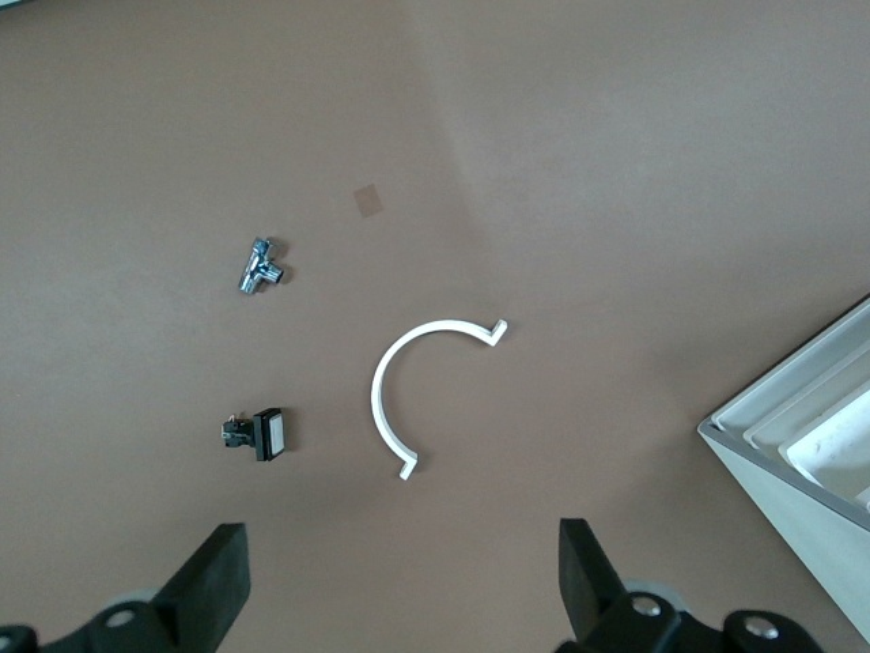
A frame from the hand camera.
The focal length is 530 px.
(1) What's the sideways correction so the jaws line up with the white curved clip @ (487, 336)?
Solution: It's 5.9 cm right.
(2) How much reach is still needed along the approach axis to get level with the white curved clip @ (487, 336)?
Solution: 38.4 cm ahead.
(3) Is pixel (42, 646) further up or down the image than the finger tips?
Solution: In the image, pixel (42, 646) appears further down.
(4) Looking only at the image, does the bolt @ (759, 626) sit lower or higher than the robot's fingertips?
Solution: In the image, the bolt @ (759, 626) appears lower than the robot's fingertips.
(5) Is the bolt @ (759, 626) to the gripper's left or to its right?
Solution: Confirmed: right.
